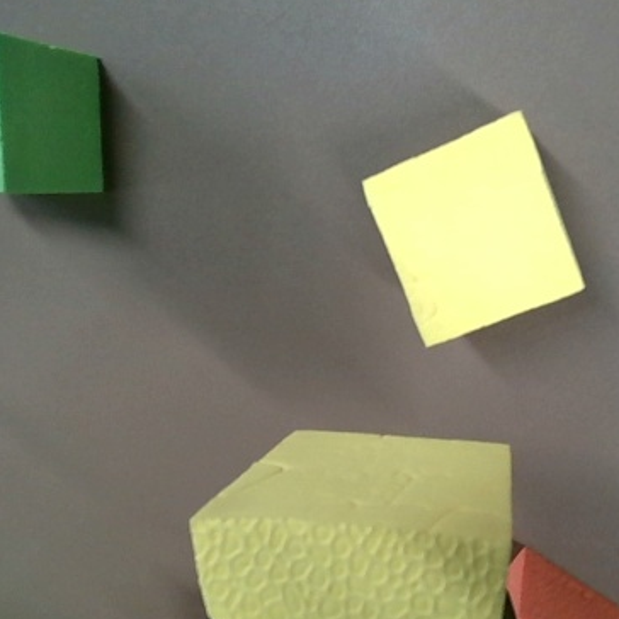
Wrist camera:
Q: From this photo, how wide is the yellow block at <466, 215>, in centimetres?
A: My estimate is 5.8 cm.
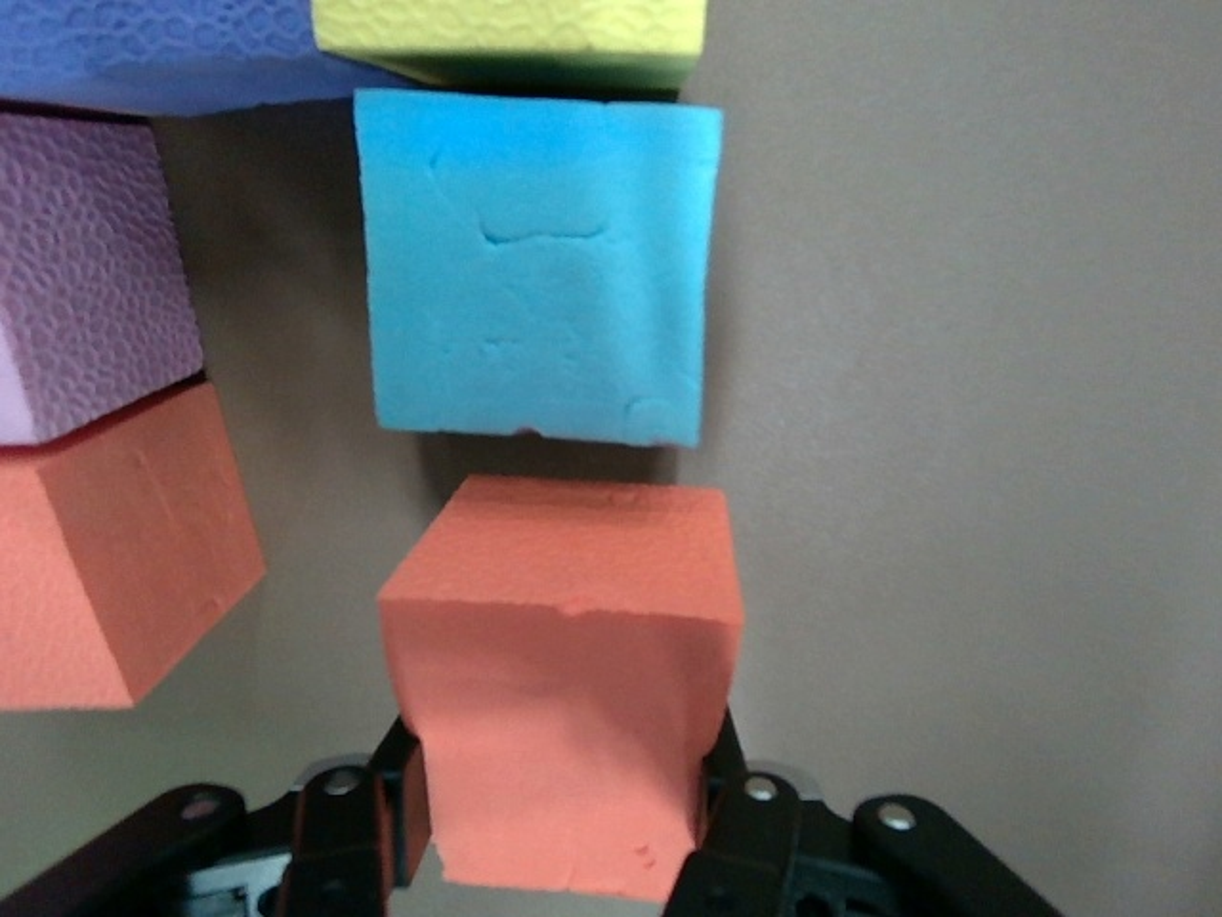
Q: From this photo, how wide is the blue cube at <537, 228>, in centimetres?
A: My estimate is 5.9 cm.
